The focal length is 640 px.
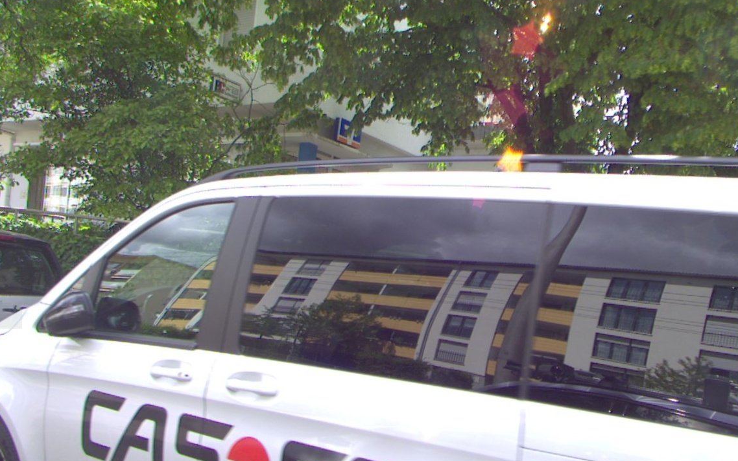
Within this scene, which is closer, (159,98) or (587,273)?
(587,273)

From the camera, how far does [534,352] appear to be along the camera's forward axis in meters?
1.54

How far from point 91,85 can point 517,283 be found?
8469 millimetres

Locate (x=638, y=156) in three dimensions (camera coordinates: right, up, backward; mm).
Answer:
(729, 193, -1691)

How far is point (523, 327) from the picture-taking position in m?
1.64

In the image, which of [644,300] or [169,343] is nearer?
[644,300]

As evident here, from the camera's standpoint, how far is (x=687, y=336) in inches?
56.3

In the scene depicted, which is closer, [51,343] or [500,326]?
[500,326]

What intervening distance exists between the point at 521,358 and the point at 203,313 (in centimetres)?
127

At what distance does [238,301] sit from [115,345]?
0.70m

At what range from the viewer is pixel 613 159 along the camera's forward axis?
175cm

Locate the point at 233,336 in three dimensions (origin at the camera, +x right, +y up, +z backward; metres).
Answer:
(-0.48, -0.36, -2.31)

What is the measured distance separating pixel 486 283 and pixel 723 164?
2.23 ft

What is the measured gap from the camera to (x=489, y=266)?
5.92 ft

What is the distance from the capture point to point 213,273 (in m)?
2.53

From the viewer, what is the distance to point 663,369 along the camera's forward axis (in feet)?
4.68

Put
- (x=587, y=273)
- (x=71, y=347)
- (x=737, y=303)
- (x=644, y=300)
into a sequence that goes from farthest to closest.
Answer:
(x=71, y=347), (x=587, y=273), (x=644, y=300), (x=737, y=303)

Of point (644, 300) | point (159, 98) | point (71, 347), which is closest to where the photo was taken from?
point (644, 300)

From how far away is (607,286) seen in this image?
160cm

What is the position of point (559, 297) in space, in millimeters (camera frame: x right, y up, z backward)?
(500, -169, -1626)

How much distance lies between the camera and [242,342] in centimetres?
233

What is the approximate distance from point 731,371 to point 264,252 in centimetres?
151

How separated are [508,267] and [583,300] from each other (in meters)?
0.24
